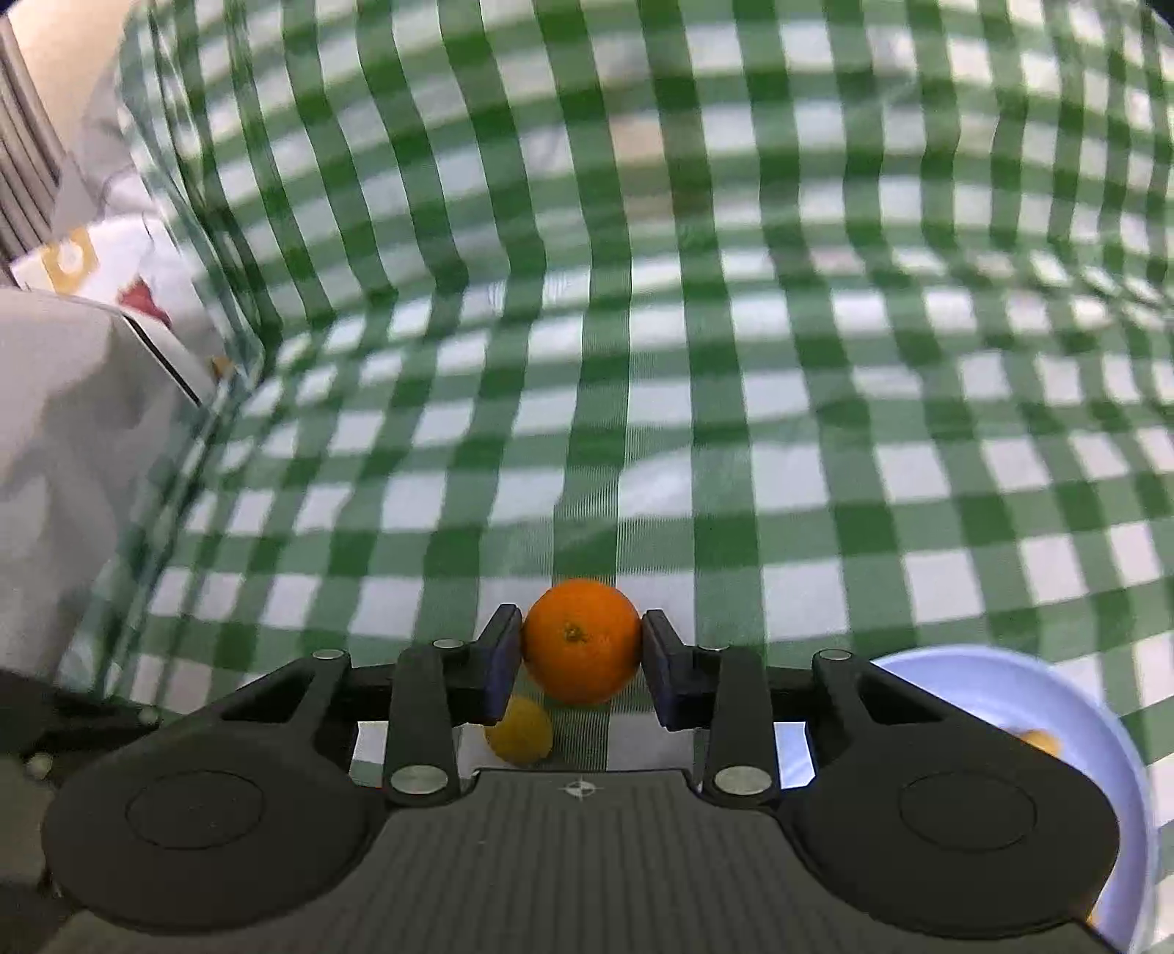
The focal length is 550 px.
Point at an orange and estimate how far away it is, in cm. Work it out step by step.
Location: (580, 634)
Edge pixels: (581, 579), (581, 704)
Size in pixels = 704 - 579 = 125 px
Physical size ≈ 3.2 cm
Depth = focal length * physical size / size in pixels = 550 * 3.2 / 125 = 14.1 cm
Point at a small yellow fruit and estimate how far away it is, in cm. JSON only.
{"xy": [523, 737], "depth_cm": 18.8}
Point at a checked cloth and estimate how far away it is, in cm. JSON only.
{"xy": [772, 319], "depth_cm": 29.0}
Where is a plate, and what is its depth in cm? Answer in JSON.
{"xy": [1012, 690], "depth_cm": 14.0}
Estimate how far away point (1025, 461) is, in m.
0.204
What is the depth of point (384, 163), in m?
0.321
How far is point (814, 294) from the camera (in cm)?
29.2
